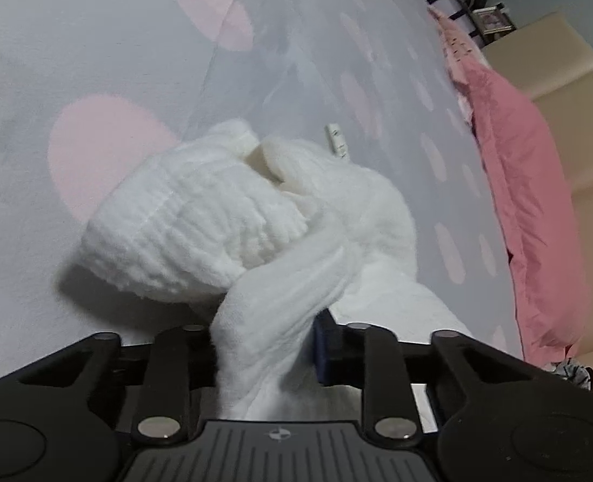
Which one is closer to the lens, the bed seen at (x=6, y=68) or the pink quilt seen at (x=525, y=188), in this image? The bed.
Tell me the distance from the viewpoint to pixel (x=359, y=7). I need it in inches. 20.6 inches.
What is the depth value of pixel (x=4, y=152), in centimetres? 11.4 centimetres.
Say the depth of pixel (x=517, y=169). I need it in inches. 30.4 inches.
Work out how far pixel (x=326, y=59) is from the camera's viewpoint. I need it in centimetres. 35.0 centimetres.
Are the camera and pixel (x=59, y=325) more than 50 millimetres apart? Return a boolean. True
